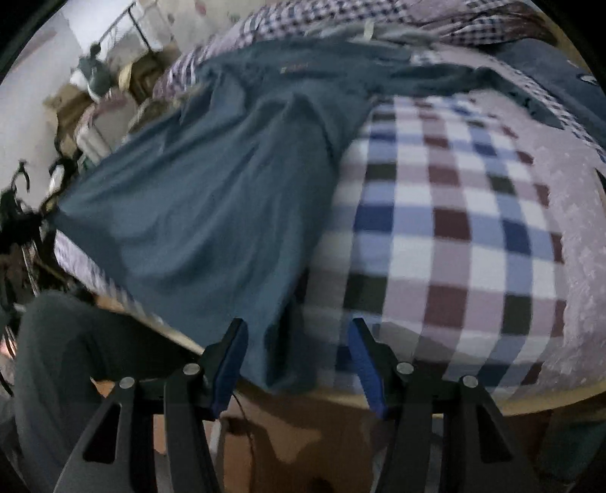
Which is nearer to the camera, would you say: the surface at 449,304 or the surface at 406,77? Reply in plain English.
Should be the surface at 449,304.
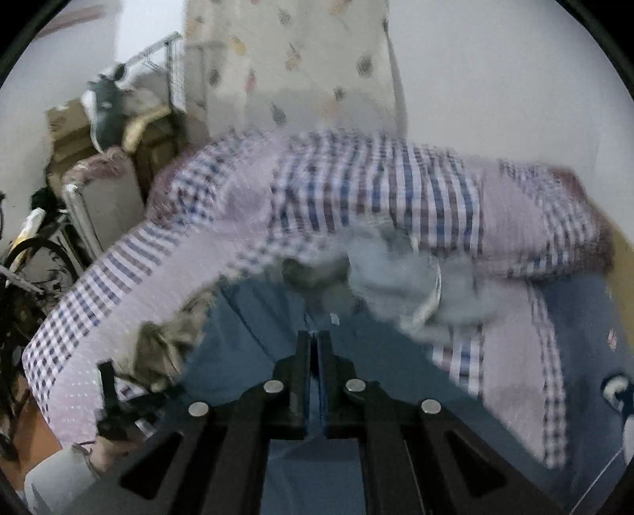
Which is nearer to the camera, would you say: the surface at 487,240 or the surface at 106,227? Reply in plain English.
Should be the surface at 487,240.
